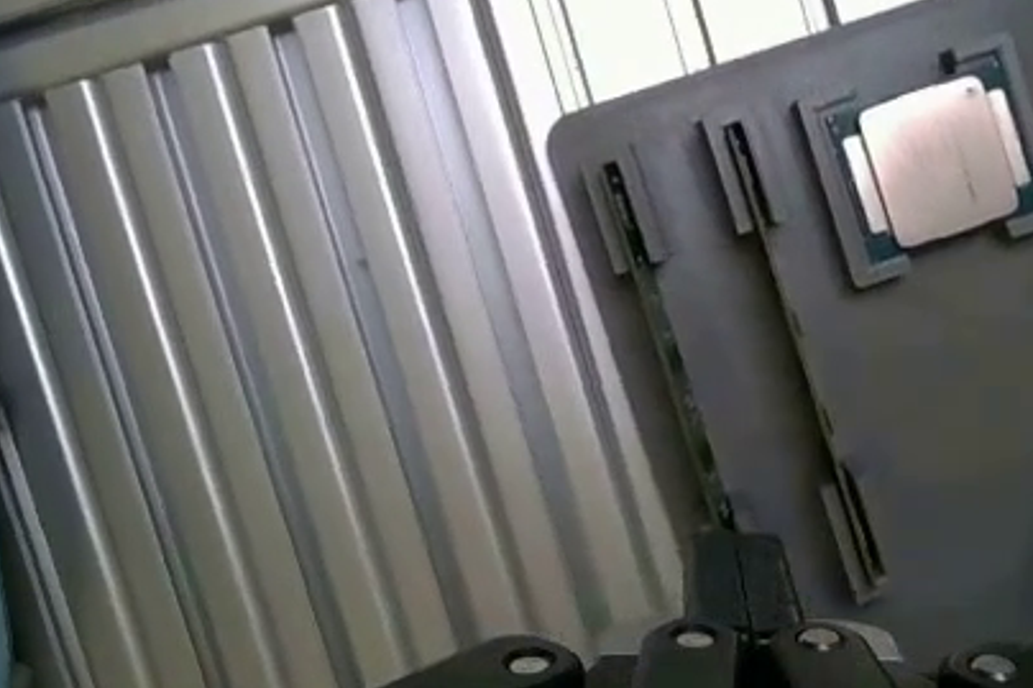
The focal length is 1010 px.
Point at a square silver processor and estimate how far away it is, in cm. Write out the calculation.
Pixel: (939, 141)
Opposite edges: (915, 93), (958, 230)
Apparent size = sqrt((958 - 915)^2 + (230 - 93)^2) = 144 px
Physical size: about 4.1 cm
Distance from the camera = focal length * physical size / apparent size = 1010 * 4.1 / 144 = 28.8 cm
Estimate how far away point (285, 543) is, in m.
0.32
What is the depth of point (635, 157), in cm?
30.3
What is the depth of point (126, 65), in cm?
31.4
